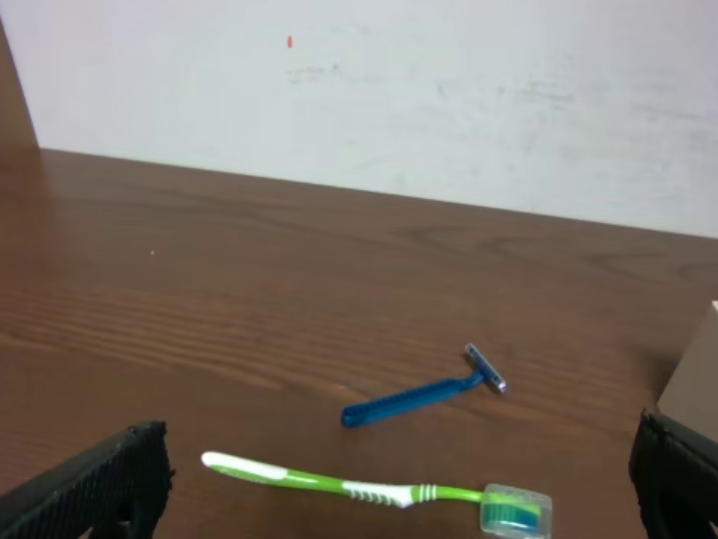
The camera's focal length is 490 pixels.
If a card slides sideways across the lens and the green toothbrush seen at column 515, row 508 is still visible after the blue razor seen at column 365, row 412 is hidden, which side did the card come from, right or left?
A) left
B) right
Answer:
A) left
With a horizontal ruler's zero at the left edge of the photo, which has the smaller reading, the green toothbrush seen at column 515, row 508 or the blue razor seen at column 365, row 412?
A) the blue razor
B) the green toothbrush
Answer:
A) the blue razor
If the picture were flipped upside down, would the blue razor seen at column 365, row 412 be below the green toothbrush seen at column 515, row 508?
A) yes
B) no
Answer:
A) yes
